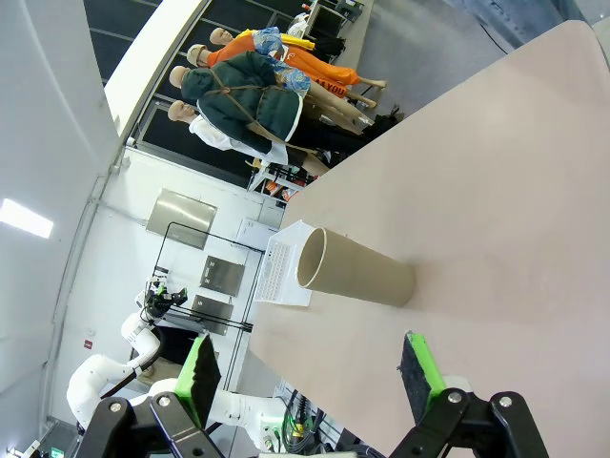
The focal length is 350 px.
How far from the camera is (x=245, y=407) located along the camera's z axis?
98.5 cm

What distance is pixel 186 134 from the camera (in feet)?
14.404

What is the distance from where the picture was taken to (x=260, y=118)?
2.057 meters

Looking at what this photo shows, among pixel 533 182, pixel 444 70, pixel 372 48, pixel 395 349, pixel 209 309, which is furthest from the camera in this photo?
pixel 209 309

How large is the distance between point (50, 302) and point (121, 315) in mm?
934

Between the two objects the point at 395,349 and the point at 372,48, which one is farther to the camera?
the point at 372,48

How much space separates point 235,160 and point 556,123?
4.507m

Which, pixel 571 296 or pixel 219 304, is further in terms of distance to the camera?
pixel 219 304

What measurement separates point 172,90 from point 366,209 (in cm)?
462.6

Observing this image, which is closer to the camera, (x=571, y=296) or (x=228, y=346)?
(x=571, y=296)

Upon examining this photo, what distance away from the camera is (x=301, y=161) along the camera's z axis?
2.685 metres

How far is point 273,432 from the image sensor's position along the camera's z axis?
97.6 cm

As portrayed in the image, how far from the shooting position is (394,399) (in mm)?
441

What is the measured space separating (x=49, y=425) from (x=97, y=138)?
374.1cm

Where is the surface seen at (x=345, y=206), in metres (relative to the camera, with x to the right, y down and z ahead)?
(0.094, -0.083, 0.811)

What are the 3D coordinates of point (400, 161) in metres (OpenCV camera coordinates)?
(0.182, -0.153, 0.635)

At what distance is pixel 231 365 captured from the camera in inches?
161.96

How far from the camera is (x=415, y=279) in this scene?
490mm

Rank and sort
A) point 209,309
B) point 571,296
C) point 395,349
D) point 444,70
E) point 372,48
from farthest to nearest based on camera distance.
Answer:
point 209,309 > point 372,48 > point 444,70 > point 395,349 > point 571,296

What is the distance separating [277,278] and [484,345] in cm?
76.7

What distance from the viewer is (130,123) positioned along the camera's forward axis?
3.869m

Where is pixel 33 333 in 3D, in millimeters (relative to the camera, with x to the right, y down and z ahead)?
(-2853, 962, 2742)

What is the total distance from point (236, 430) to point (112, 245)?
2691mm
